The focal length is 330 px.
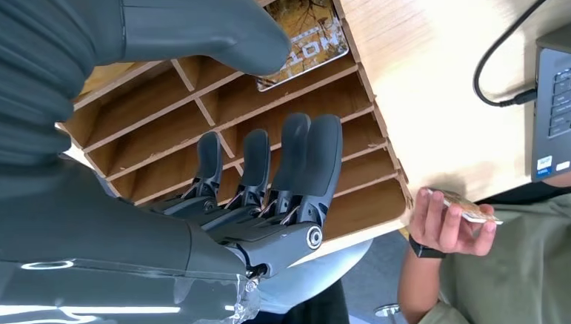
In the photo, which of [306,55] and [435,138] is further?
[435,138]

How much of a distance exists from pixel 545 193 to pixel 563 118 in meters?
0.369

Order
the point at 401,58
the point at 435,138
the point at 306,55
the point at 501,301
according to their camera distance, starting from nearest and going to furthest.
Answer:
1. the point at 306,55
2. the point at 401,58
3. the point at 435,138
4. the point at 501,301

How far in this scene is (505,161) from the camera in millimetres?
433

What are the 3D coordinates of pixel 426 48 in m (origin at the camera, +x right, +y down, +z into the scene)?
(0.129, -0.103, 0.300)

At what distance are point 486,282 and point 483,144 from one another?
40.0 cm

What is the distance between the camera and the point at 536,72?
0.320 meters

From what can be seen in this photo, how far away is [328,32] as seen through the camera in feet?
0.593

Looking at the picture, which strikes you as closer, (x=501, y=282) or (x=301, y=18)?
(x=301, y=18)

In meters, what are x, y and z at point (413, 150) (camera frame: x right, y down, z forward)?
(0.157, -0.014, 0.406)

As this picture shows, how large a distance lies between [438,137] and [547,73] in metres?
0.118

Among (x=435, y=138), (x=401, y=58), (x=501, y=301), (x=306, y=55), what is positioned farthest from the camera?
(x=501, y=301)

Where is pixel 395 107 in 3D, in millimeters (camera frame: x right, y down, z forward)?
(117, -58, 352)

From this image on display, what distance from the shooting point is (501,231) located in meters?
0.680

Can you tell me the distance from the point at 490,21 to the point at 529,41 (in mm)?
51

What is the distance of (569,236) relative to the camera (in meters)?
0.649

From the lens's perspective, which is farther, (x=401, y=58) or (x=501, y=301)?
(x=501, y=301)

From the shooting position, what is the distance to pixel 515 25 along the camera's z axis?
0.936ft

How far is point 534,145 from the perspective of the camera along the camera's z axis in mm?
394

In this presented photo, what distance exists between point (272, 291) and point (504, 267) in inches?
24.01

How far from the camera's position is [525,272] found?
634 millimetres

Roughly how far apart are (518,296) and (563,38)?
0.543 metres

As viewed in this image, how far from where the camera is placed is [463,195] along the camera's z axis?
0.486 metres
